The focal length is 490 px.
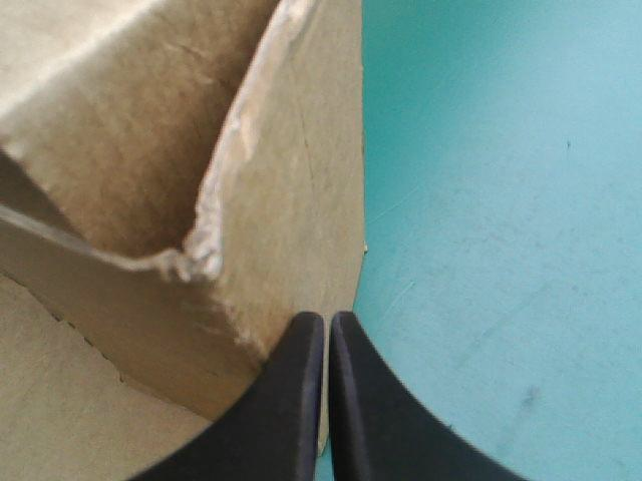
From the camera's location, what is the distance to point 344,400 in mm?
82

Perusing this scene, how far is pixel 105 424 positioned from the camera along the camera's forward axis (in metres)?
0.232

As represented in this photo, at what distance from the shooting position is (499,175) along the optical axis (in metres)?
0.277

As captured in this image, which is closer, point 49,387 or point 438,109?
point 49,387

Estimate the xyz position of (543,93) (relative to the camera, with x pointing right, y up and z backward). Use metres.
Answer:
(0.135, 0.075, -0.302)

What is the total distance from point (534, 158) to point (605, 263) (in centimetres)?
6.8

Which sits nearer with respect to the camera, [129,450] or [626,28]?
[129,450]

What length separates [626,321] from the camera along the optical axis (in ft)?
0.764

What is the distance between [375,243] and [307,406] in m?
0.188

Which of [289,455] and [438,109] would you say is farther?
[438,109]

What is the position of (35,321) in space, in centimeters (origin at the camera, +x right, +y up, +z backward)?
(-14.8, -5.4, -26.0)

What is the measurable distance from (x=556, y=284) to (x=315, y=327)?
179 millimetres

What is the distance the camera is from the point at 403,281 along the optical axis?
25.2 centimetres

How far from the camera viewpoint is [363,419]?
75 millimetres

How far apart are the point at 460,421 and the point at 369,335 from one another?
0.177ft

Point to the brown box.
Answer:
[282,200]

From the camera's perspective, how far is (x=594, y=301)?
0.239 meters

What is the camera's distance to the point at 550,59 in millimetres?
314
